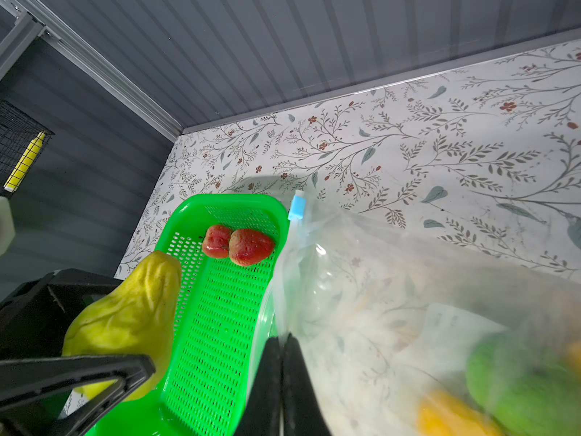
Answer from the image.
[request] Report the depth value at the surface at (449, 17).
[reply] ~14.3 inches
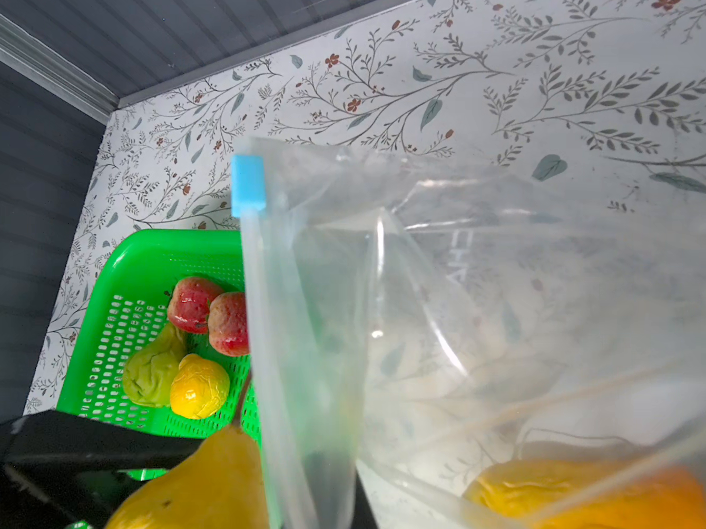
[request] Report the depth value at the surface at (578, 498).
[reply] ~7.1 inches
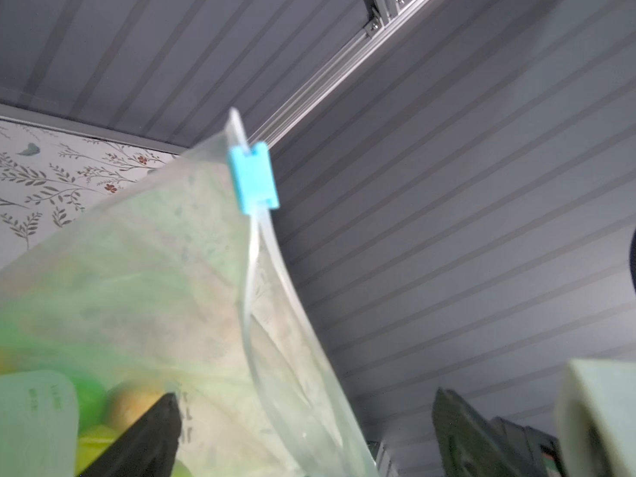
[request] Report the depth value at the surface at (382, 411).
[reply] ~26.1 inches
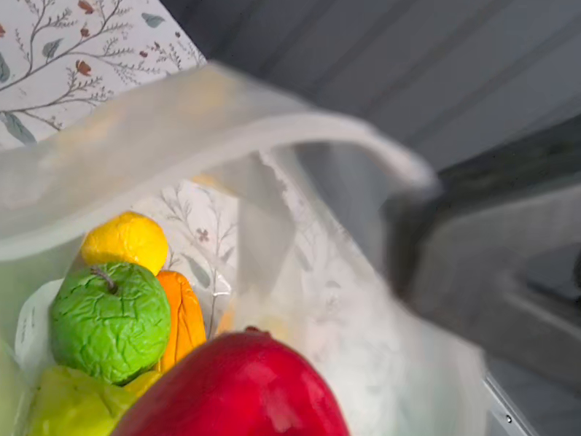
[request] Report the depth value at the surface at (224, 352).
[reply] ~3.3 inches
